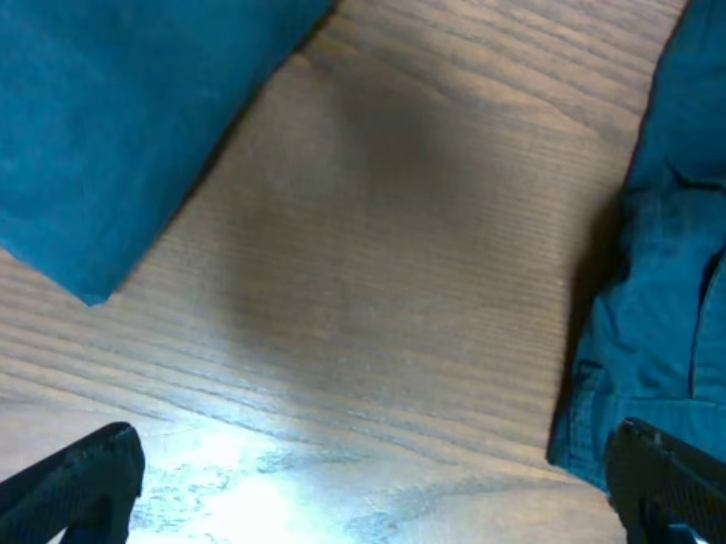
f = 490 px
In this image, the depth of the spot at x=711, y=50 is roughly 10.9 in.
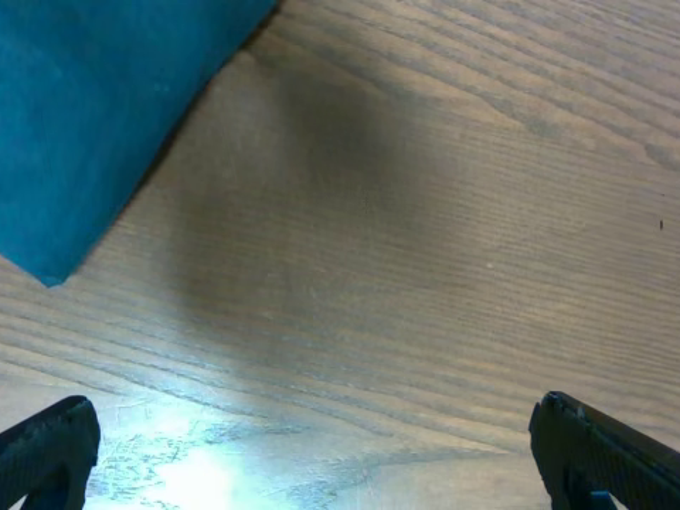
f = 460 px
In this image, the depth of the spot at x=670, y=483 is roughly 2.5 in.
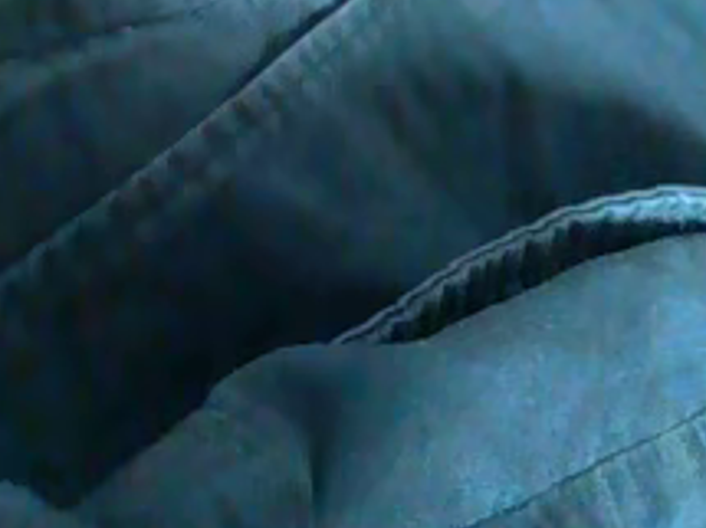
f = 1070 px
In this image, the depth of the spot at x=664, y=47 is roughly 10.5 in.
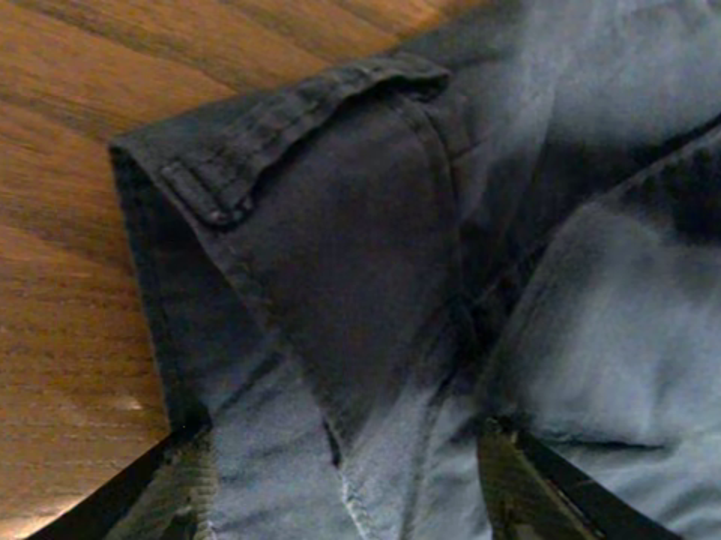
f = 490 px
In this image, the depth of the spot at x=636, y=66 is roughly 5.0 in.
